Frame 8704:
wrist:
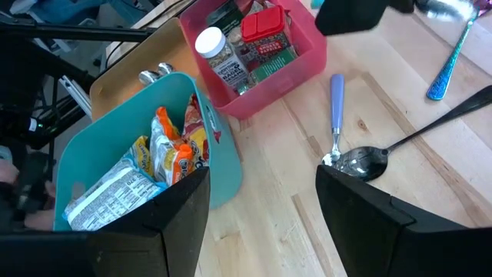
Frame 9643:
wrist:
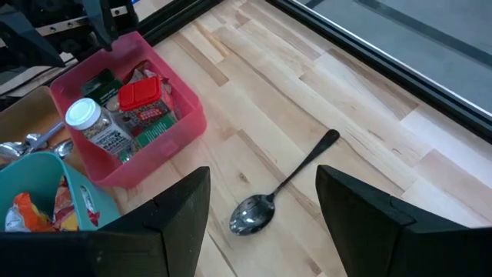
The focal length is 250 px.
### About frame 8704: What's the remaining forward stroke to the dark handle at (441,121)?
18.8 cm in the pointing direction.

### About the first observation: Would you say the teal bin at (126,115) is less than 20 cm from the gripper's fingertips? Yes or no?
no

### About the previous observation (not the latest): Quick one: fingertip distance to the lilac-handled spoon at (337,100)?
I'd put it at 28.2 cm.

